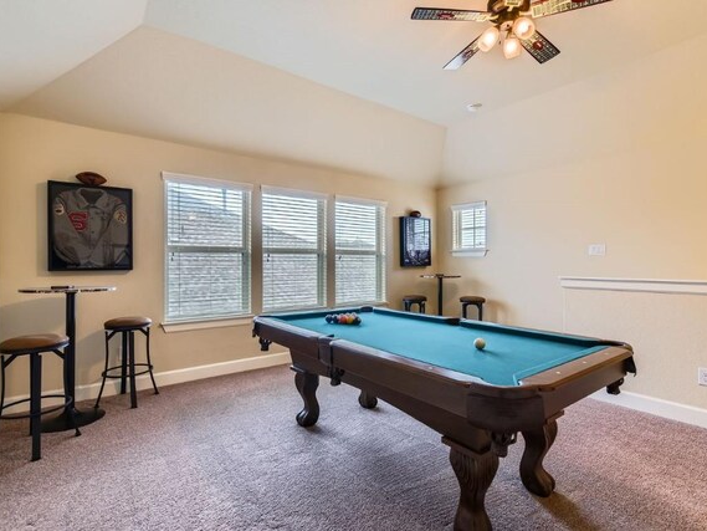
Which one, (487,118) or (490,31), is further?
(487,118)

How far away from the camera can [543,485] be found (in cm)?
201

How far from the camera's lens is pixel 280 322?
2.71m

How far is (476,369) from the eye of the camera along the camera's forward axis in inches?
65.9

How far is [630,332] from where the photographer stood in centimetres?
341

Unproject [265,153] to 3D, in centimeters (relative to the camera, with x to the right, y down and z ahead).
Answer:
(-101, -128, 431)

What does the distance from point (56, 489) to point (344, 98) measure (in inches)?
153

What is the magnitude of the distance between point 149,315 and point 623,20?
4621 mm

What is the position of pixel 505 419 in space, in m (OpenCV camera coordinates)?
(0.53, 0.54, 1.32)

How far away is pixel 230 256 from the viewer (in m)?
4.20

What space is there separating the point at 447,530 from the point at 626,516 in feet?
3.01

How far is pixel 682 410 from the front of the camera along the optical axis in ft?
10.1

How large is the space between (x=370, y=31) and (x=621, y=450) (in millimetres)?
3459

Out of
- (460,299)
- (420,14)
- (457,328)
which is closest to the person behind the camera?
(420,14)

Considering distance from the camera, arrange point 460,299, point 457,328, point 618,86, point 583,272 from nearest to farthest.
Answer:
point 457,328, point 618,86, point 583,272, point 460,299

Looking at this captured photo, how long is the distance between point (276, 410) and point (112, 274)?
2.00 meters

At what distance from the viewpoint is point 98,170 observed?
3448 mm

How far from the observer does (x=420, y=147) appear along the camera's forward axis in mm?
5064

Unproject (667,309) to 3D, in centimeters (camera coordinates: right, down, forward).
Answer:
(266, 37, 320)

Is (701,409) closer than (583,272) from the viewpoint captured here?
Yes

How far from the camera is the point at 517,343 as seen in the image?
219cm

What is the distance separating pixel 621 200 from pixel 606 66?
4.38 ft

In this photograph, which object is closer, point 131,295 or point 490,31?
point 490,31
